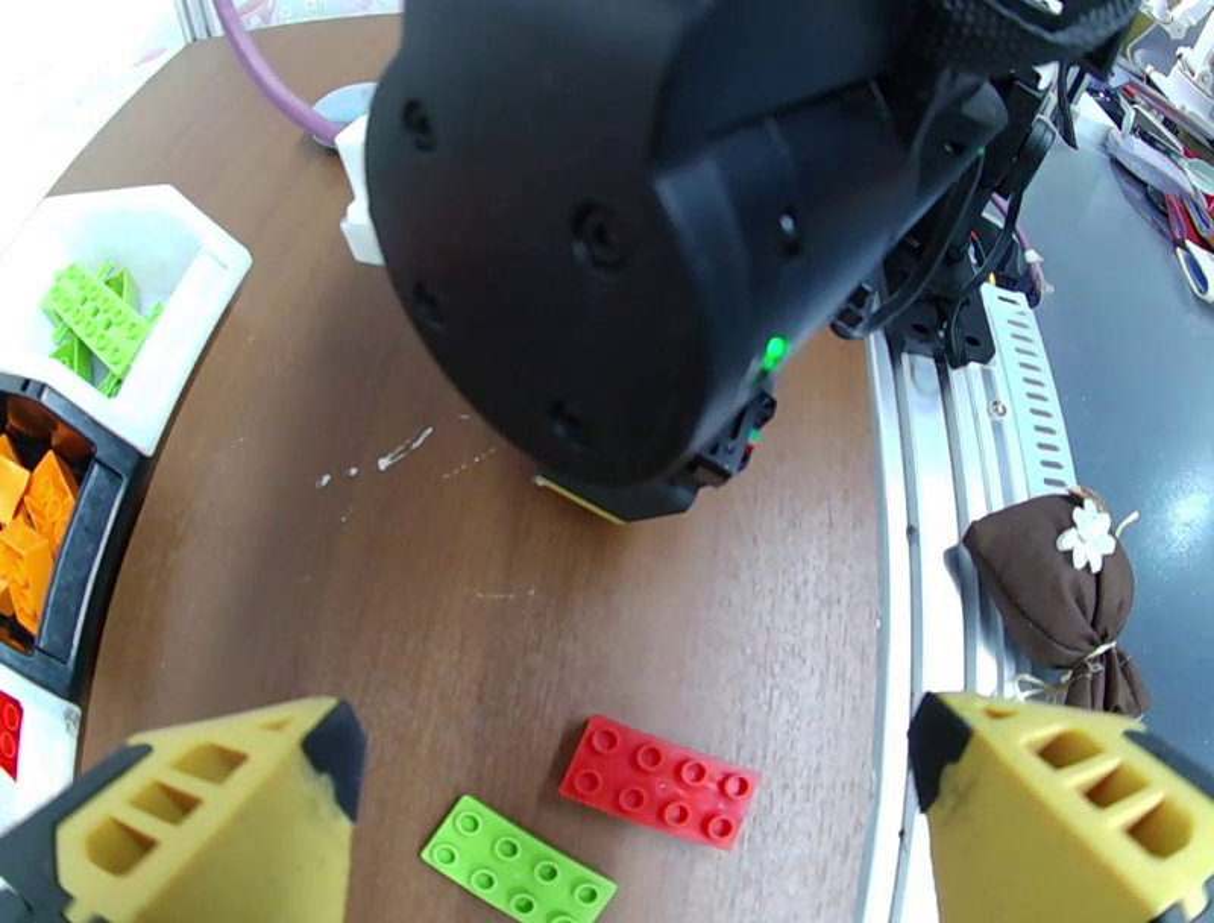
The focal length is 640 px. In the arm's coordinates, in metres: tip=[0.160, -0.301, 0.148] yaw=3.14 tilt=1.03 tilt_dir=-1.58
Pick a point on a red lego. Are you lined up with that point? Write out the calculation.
Red lego: at (660, 779)
Going straight down, the gripper lands at: (622, 771)
Offset right in the picture ≈ 0.013 m
Offset up in the picture ≈ -0.003 m
Picture right, in the arm's axes = (cos(yaw), sin(yaw)) = (cos(3.14), sin(3.14)) = (-1.000, 0.002)
Picture up, in the arm's axes = (-sin(yaw), cos(yaw)) = (-0.002, -1.000)
Move = offset right × picture right + offset up × picture up = 0.013 × (-1.000, 0.002) + (-0.003) × (-0.002, -1.000) = (-0.013, 0.003) m
Target = tip + move = (0.160, -0.301) + (-0.013, 0.003) = (0.147, -0.298) m
Length of the move = √((-0.013)² + 0.003²) = 0.013 m
Lined up (within 0.02 m)? 0.013 < 0.02, so yes
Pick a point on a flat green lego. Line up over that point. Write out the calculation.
Flat green lego: at (521, 863)
Going straight down, the gripper lands at: (622, 771)
Offset right in the picture ≈ -0.036 m
Offset up in the picture ≈ -0.036 m
Picture right, in the arm's axes = (cos(yaw), sin(yaw)) = (cos(3.14), sin(3.14)) = (-1.000, 0.002)
Picture up, in the arm's axes = (-sin(yaw), cos(yaw)) = (-0.002, -1.000)
Move = offset right × picture right + offset up × picture up = -0.036 × (-1.000, 0.002) + (-0.036) × (-0.002, -1.000) = (0.036, 0.036) m
Target = tip + move = (0.160, -0.301) + (0.036, 0.036) = (0.196, -0.265) m
Length of the move = √(0.036² + 0.036²) = 0.051 m
Lined up to begin with (within 0.02 m)? 0.051 ≥ 0.02, so no
